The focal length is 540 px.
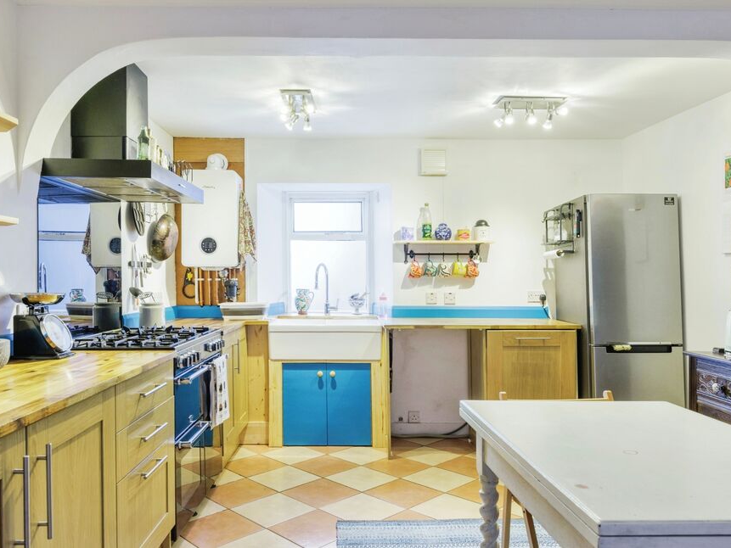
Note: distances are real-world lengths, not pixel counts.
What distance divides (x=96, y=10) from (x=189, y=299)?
240cm

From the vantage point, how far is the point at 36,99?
2208mm

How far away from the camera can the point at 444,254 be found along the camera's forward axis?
169 inches

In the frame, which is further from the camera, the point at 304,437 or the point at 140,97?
the point at 304,437

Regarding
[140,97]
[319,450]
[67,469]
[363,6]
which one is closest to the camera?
[67,469]

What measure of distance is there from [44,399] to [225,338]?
193 cm

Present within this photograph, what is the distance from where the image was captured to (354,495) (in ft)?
9.90

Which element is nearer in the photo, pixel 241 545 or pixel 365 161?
pixel 241 545

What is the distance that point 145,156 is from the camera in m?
2.76

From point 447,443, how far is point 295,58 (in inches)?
115

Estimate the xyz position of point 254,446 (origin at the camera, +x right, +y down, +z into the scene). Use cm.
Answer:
(-81, 126, 390)

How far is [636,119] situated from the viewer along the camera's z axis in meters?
3.79

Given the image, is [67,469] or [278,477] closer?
[67,469]

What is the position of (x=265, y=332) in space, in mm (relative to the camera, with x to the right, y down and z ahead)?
(-735, 433, 3924)

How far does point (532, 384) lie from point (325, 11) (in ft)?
8.84

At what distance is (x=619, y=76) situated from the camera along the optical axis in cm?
297

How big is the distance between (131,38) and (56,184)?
761 mm

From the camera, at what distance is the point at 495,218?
4.31 metres

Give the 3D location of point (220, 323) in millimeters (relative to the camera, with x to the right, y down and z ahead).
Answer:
(-1019, 349, 3751)

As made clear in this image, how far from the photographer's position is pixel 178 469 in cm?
239

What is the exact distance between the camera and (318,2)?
2.17 m

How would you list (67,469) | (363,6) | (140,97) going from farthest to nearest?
(140,97) > (363,6) > (67,469)

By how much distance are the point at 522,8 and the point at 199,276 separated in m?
3.00
